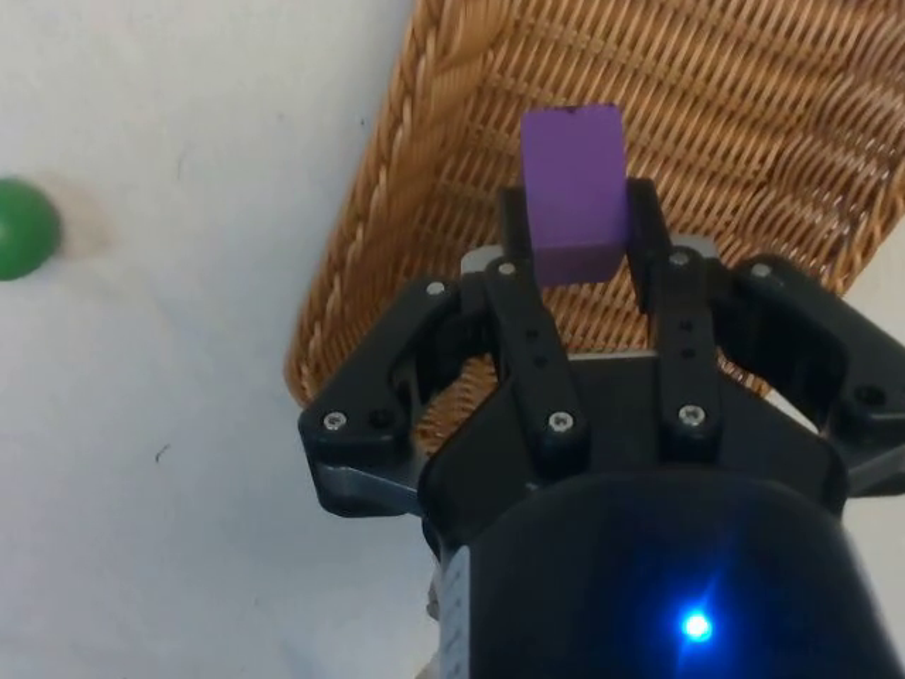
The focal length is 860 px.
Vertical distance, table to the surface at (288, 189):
0 centimetres.
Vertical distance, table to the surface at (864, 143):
3 centimetres.
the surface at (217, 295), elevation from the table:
0 centimetres.
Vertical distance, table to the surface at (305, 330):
6 centimetres.
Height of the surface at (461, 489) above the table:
26 centimetres.
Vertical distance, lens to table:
36 centimetres.
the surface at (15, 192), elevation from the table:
2 centimetres.
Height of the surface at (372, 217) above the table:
6 centimetres.
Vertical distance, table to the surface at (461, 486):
26 centimetres.
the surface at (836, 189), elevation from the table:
4 centimetres.
